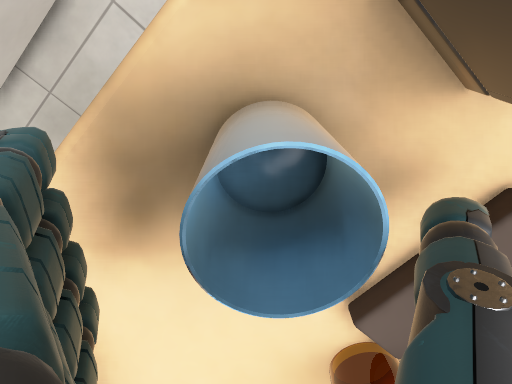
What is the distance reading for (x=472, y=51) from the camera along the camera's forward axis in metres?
0.150

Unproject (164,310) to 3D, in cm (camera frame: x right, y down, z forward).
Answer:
(-6.5, 8.4, 25.7)

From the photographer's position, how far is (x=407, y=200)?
0.730 feet

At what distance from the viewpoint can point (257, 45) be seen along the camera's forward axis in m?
0.181

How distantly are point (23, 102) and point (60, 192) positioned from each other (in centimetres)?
100.8

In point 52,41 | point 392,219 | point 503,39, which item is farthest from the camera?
point 52,41

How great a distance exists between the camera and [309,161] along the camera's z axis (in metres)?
0.200

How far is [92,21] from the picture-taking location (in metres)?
0.895

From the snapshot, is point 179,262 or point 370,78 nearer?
point 370,78

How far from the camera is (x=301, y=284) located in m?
0.160

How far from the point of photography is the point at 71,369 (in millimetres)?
128

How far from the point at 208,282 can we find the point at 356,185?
73 mm

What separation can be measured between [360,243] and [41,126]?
109.2cm

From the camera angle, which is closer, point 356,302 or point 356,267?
point 356,267

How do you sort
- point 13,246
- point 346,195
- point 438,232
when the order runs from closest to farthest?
1. point 13,246
2. point 438,232
3. point 346,195

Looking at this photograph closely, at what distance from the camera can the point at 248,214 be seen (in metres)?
0.206

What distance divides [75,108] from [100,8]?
27.0 cm

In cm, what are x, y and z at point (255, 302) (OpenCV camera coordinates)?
(0.0, 4.6, 15.1)

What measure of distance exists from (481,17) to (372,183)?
0.068 meters

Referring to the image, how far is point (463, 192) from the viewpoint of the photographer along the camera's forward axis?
0.725ft

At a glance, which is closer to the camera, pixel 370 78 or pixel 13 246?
pixel 13 246

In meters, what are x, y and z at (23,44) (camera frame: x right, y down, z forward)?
(-0.539, -0.342, 0.836)

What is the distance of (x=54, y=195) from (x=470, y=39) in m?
0.184
